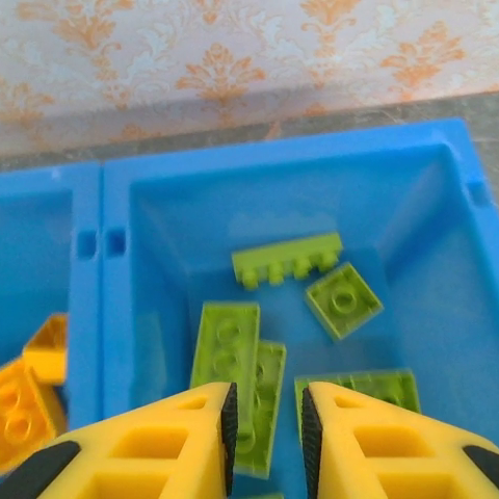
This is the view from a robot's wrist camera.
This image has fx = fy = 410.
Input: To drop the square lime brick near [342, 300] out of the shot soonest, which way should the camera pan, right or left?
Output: left
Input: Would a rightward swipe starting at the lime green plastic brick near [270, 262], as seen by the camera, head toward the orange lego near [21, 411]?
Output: no
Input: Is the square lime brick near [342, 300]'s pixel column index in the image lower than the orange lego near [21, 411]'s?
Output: no
